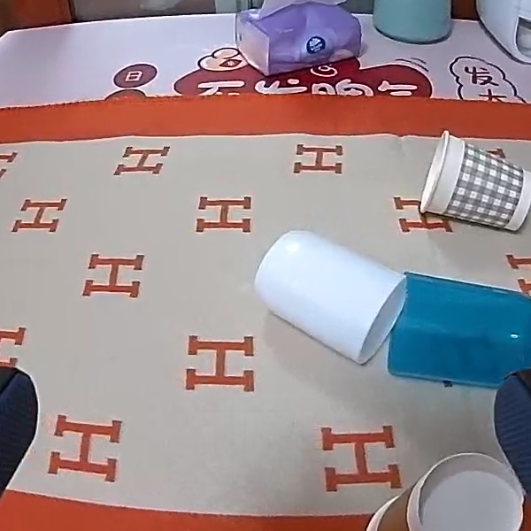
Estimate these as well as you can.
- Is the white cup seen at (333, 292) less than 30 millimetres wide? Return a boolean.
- false
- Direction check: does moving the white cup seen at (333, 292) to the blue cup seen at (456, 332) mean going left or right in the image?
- right
